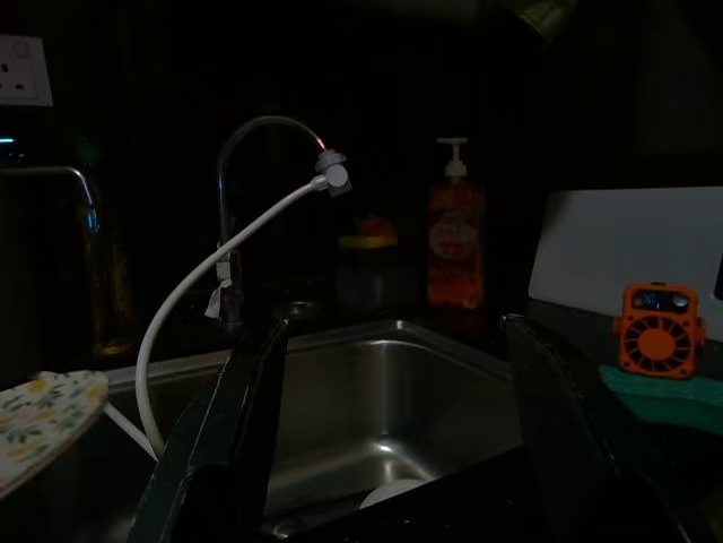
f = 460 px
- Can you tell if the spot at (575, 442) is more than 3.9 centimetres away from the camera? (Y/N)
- Y.
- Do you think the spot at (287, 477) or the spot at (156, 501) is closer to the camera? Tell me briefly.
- The spot at (156, 501) is nearer.
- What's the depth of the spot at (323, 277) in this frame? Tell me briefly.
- Close to 80.4 centimetres.
